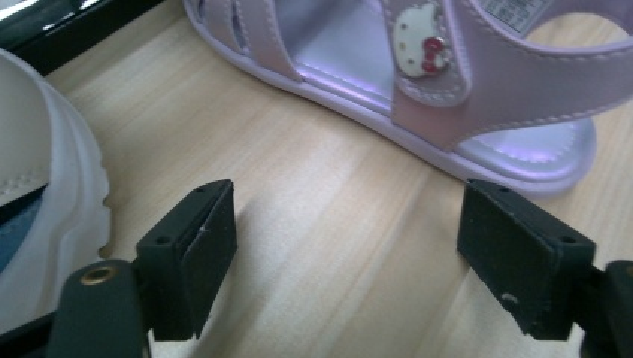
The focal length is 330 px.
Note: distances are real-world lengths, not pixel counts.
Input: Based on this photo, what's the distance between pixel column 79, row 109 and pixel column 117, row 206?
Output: 49 millimetres.
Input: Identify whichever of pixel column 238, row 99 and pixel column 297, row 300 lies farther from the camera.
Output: Pixel column 238, row 99.
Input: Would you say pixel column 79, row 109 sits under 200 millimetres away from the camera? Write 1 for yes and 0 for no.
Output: 1
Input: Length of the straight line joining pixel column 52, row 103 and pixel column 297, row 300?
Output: 94 millimetres.
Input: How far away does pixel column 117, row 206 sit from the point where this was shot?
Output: 111 millimetres.
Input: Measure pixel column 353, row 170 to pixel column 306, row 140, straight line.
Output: 21 millimetres.
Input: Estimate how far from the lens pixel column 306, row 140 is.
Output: 123 millimetres.
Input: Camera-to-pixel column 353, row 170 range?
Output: 118 millimetres.
